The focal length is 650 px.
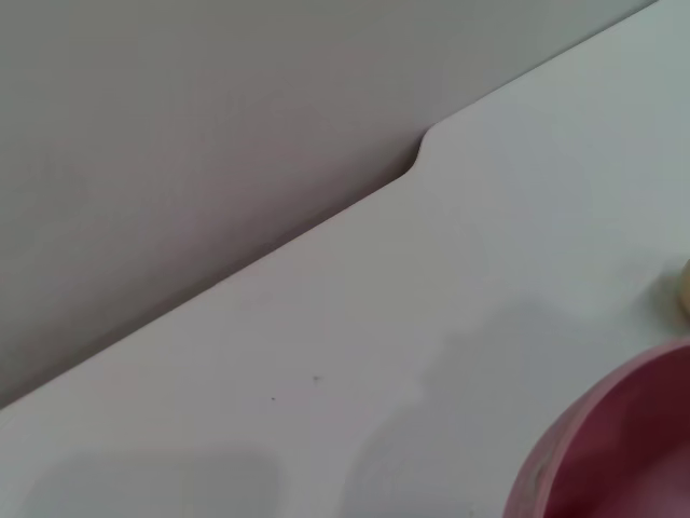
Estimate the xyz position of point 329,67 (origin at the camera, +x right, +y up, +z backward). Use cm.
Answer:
(-0.5, 10.4, -35.2)

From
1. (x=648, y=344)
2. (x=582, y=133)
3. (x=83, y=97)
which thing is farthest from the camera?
(x=582, y=133)

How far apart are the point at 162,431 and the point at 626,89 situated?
43.6cm

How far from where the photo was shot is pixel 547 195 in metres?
0.43

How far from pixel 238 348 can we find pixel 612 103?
0.35 meters

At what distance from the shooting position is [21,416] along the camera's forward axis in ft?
1.00

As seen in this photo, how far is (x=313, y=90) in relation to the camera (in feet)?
1.16

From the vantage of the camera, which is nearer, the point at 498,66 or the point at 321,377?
the point at 321,377

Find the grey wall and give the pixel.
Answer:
[217,162]

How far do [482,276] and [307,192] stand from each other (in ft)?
0.39

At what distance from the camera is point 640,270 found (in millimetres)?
400

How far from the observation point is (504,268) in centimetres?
39.0

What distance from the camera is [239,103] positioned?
32.2 centimetres

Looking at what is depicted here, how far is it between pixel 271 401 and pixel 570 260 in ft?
0.66

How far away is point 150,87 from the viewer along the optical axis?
0.28 m

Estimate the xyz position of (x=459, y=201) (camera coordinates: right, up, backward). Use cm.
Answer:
(7.9, 3.9, -42.5)

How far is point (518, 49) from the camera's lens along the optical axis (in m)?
0.49
